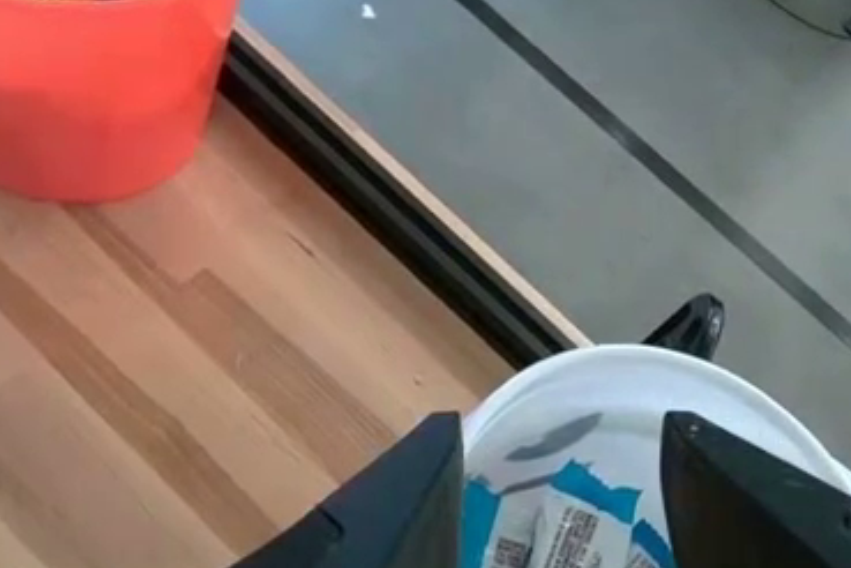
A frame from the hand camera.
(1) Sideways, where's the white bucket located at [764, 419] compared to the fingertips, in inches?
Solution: Probably 2.8 in to the right.
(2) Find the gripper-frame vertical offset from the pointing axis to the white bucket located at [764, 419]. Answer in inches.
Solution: Shift 2.3 in down.
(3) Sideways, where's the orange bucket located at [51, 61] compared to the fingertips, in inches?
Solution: Probably 6.0 in to the left.
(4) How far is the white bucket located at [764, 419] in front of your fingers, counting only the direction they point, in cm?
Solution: 11.5 cm forward.
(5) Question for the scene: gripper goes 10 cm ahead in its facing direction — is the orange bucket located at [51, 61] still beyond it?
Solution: Yes.
